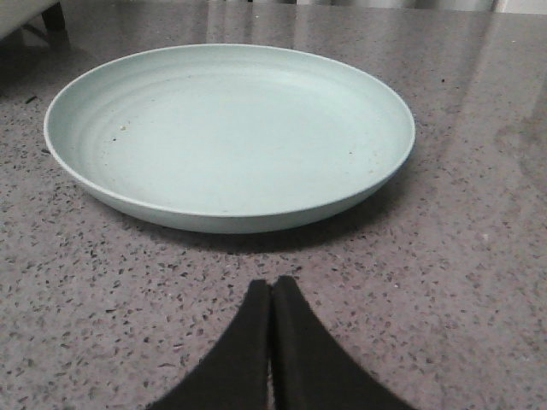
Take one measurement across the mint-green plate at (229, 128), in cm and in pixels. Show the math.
True size ≈ 18.4 cm
Edge pixels: (44, 138), (414, 138)
Apparent size = 414 - 44 = 370 px
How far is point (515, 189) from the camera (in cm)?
24.0
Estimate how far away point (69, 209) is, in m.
0.206
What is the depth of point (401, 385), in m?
0.143
